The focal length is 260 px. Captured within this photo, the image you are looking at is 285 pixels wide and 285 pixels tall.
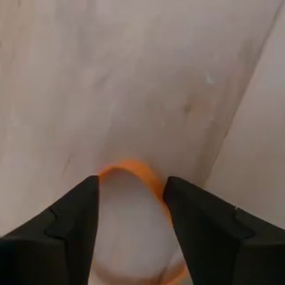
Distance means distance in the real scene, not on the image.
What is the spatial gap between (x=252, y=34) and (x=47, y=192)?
99 millimetres

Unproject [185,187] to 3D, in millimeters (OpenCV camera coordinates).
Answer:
(15, 16, 94)

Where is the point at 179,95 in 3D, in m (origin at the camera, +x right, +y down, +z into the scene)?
(0.013, -0.017, 0.096)

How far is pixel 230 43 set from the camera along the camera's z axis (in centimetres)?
9.1

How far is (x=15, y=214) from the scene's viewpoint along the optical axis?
11.2cm

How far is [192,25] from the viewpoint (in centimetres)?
9.1

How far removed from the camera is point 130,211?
0.11 m

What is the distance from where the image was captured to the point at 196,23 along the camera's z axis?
9.1 cm

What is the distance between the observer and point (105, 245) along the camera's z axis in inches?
4.31

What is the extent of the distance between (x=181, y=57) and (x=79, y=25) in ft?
0.13

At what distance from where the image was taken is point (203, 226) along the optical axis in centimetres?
7.6

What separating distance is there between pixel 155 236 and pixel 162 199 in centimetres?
1.6

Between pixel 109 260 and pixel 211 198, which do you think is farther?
pixel 109 260

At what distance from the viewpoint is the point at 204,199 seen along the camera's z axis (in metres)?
0.08

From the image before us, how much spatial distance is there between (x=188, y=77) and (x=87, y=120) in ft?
0.14
